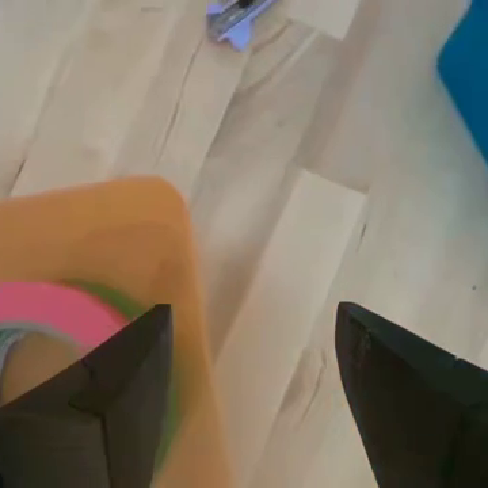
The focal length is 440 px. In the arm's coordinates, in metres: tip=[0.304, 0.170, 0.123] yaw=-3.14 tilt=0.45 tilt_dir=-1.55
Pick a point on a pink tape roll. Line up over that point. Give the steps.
Pink tape roll: at (52, 305)
Where the gripper would land: (237, 302)
Gap right in the image ≈ -0.081 m
Gap up in the image ≈ 0.000 m
Image right, in the arm's axes = (cos(yaw), sin(yaw)) = (cos(-3.14), sin(-3.14)) = (-1.000, -0.002)
Image up, in the arm's axes = (-sin(yaw), cos(yaw)) = (0.002, -1.000)
Move = gap right × image right + gap up × image up = -0.081 × (-1.000, -0.002) + 0.000 × (0.002, -1.000) = (0.081, 0.000) m
New position = tip + move = (0.304, 0.170) + (0.081, 0.000) = (0.385, 0.170) m
Length of the move = √(0.081² + 0.000²) = 0.081 m
Lined up before the move (within 0.02 m)? 0.081 ≥ 0.02, so no
